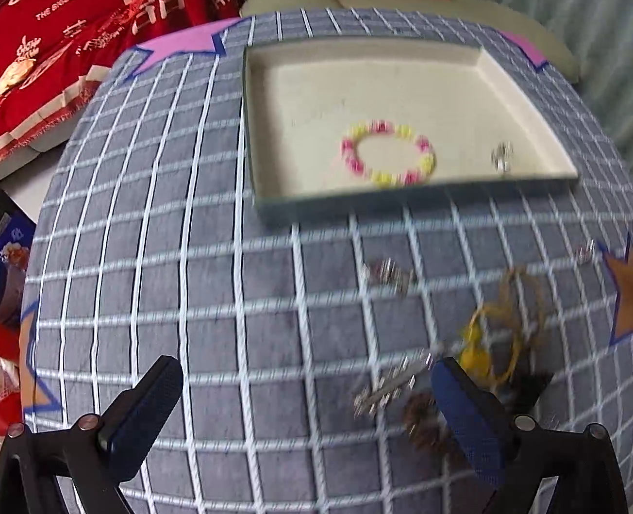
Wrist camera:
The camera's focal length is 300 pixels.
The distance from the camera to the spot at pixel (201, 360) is 16.8 centimeters.
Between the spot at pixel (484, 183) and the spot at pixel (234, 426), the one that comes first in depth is the spot at pixel (234, 426).
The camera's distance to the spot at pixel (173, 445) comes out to 14.6 centimeters.
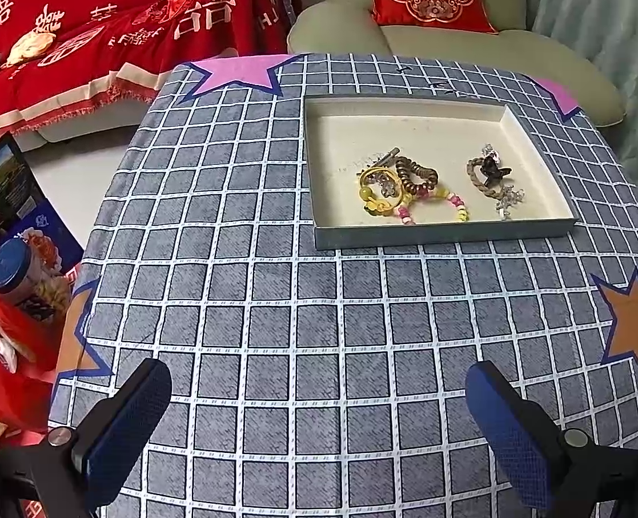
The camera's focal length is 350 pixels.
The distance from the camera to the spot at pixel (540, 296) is 29.7 centimeters.
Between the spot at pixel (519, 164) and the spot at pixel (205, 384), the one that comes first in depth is the spot at pixel (205, 384).
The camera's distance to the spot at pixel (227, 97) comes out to 46.2 centimeters.
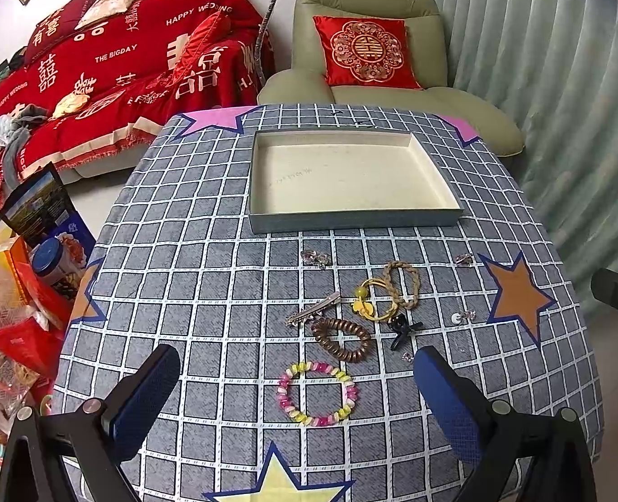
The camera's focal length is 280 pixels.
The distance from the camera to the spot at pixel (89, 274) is 29.9 centimeters.
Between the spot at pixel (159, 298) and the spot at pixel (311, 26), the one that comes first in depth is the spot at pixel (159, 298).
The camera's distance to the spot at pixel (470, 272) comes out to 32.6 centimeters.
